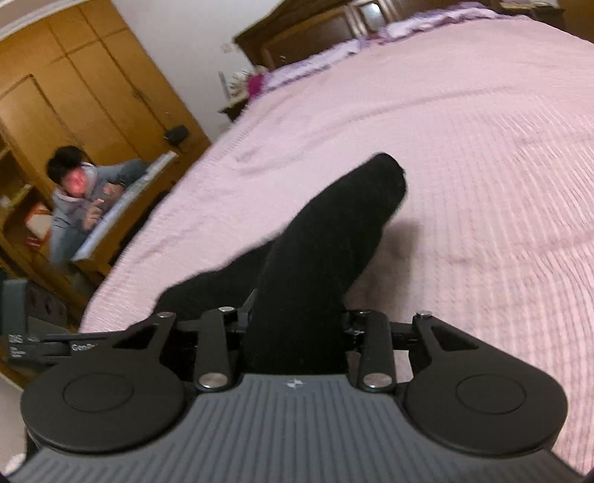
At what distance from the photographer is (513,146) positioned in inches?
10.49

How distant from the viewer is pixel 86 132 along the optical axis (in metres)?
1.667

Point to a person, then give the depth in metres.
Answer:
(82, 200), 1.129 metres

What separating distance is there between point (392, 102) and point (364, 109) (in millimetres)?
66

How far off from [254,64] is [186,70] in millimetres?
807

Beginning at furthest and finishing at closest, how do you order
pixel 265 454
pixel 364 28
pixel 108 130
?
pixel 108 130
pixel 364 28
pixel 265 454

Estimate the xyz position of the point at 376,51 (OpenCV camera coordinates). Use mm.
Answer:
(372, -865, 1079)

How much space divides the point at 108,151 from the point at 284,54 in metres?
1.631

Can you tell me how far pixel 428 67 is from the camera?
24.23 inches

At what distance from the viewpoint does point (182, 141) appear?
98.55 inches

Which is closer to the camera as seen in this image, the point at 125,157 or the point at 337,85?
the point at 337,85

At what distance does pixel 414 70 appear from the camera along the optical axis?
2.110 ft

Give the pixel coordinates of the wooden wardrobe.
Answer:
[93,86]

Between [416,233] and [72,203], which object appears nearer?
[416,233]

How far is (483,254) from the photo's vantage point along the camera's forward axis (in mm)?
205

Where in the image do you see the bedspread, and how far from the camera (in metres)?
[482, 148], 0.295 metres

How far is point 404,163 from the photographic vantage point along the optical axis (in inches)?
13.96

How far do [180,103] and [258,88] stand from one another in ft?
4.069

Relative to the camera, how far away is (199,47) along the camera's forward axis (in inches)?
81.13

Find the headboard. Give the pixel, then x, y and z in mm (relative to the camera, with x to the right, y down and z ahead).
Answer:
(304,29), at (52, -1526, 1680)

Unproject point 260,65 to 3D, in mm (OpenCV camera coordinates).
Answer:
(-314, -1402, 2020)
